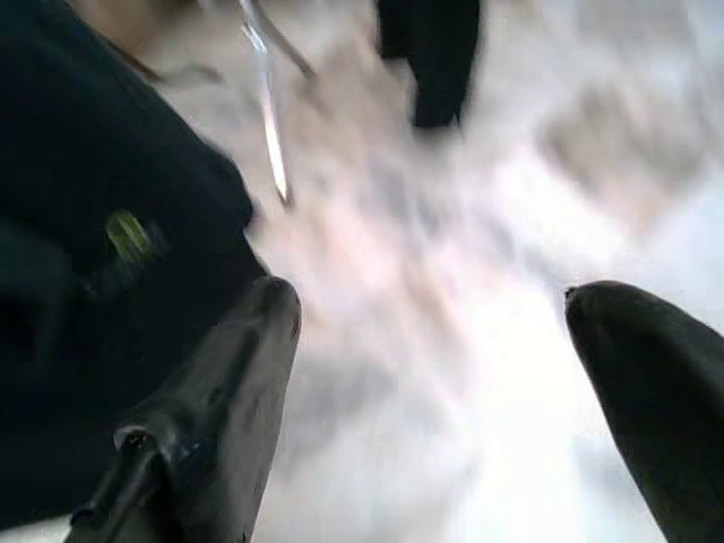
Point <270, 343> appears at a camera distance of 7.7 centimetres.
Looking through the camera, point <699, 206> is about 82.8 centimetres away.
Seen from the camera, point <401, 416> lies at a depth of 73.7 centimetres.
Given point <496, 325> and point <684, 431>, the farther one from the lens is point <496, 325>.
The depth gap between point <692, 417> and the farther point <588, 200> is 80.4 centimetres.
